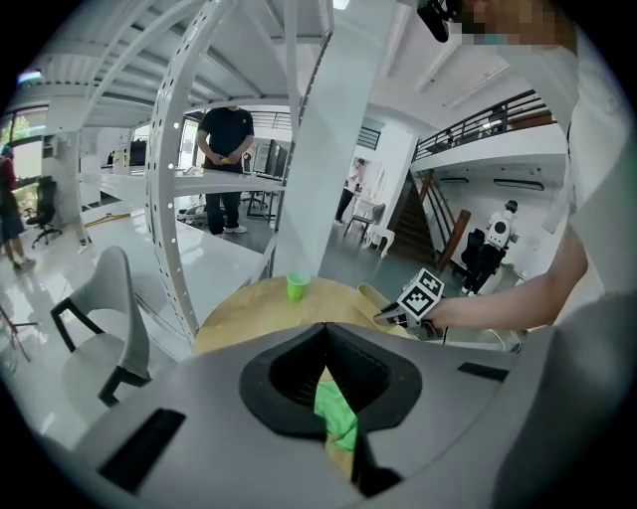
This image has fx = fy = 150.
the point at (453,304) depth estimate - 25.8 centimetres.
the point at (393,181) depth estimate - 240.6 centimetres.
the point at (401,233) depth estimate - 299.8 centimetres.
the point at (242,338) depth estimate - 30.1 centimetres.
